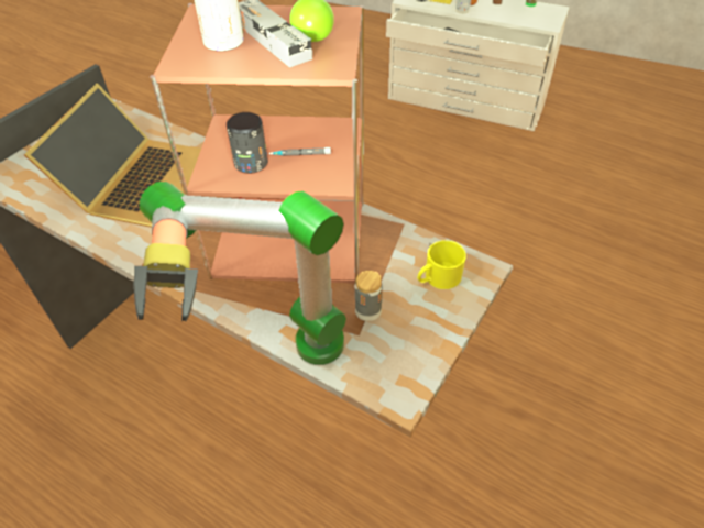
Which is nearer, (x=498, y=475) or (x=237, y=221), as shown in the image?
(x=237, y=221)

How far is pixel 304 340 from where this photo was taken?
50.43 inches

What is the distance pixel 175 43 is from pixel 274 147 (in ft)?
1.01

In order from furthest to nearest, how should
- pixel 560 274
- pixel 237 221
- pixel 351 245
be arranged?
pixel 560 274 > pixel 351 245 > pixel 237 221

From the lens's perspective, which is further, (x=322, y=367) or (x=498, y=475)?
(x=498, y=475)

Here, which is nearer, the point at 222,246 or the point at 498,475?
the point at 222,246

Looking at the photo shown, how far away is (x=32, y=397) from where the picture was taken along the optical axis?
2.17m

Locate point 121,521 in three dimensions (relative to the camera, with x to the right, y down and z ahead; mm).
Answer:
(-718, 804, 1871)

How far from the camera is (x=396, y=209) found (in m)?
2.81

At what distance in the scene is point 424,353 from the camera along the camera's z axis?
129.7cm

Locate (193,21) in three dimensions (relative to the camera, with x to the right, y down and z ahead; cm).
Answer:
(-31.2, -47.7, 118.0)

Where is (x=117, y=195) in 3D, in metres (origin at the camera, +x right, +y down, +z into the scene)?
(-0.639, -0.187, 1.634)

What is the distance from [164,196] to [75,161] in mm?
651

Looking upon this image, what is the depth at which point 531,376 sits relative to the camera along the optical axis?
2199mm

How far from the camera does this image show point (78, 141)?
1.61 meters

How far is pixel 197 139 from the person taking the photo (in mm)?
1821

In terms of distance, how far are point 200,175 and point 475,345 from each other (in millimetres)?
1383

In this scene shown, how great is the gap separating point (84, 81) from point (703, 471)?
234.6cm

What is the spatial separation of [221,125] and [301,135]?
19.4 centimetres

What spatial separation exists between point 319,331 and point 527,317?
1.42 m

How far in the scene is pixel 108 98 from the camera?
1717mm

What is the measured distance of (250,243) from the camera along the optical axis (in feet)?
4.95

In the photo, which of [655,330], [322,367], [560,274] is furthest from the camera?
[560,274]
